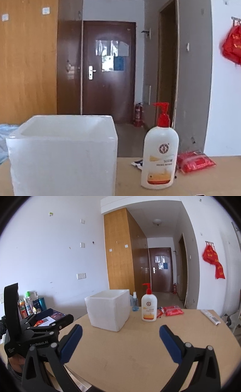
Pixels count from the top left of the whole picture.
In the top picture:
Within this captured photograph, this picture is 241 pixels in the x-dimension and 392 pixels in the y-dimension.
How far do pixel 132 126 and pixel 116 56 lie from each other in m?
1.37

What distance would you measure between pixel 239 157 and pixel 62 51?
5.442 feet

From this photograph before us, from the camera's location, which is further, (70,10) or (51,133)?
(70,10)

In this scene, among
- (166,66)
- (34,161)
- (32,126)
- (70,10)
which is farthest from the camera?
(166,66)

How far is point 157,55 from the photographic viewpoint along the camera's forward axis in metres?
3.33

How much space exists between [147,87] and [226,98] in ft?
7.22

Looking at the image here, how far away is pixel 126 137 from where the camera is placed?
335.1cm

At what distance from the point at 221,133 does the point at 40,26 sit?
1.76 m

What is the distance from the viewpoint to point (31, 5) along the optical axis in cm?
158.4

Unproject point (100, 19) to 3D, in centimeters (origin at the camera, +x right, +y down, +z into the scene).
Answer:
(-35.1, -156.2, 407.8)

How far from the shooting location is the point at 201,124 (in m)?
1.85

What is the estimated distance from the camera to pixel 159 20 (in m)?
3.16

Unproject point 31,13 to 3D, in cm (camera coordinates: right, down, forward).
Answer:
(-70.4, -72.0, 159.4)

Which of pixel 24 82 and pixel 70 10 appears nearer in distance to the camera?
pixel 24 82

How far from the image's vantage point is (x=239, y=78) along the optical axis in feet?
5.65

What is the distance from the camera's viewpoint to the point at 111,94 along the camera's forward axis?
4.26 metres

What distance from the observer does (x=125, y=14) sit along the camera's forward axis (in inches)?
162.23
